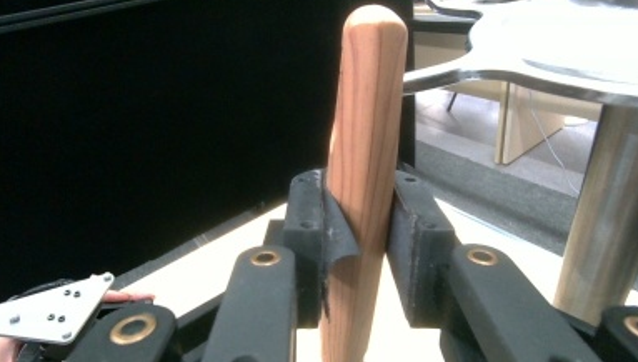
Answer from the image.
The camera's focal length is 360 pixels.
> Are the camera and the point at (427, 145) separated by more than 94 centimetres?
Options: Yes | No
Yes
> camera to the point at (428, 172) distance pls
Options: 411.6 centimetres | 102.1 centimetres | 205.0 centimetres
205.0 centimetres
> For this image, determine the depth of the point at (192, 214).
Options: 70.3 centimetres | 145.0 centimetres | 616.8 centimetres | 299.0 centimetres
145.0 centimetres
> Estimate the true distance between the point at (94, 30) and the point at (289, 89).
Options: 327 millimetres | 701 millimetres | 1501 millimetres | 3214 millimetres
701 millimetres
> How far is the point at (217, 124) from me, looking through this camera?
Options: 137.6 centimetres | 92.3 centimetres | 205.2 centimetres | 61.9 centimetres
137.6 centimetres
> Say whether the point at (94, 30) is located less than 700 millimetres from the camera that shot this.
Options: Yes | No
No
